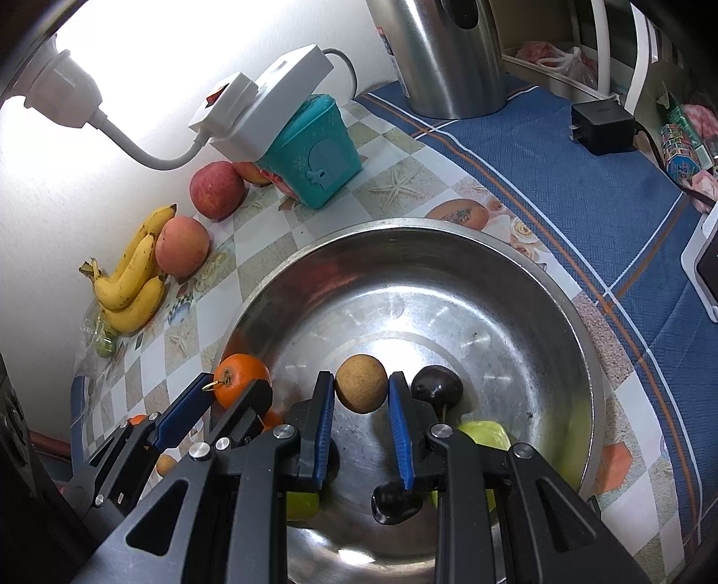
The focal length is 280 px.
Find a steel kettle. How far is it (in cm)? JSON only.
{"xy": [460, 81], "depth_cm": 19.2}
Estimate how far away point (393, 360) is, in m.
0.16
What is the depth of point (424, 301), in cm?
16.8
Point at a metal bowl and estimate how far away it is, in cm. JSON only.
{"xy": [409, 293], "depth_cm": 17.3}
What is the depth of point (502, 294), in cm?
13.6
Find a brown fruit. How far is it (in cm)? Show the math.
Position in the image: (362, 384)
Edge pixels: (361, 354), (361, 413)
Size in the image = 413 - 354 = 59 px
Real size ≈ 2.6 cm
Distance from the camera = focal length × real size / size in the image = 280 × 2.6 / 59 = 12.3 cm
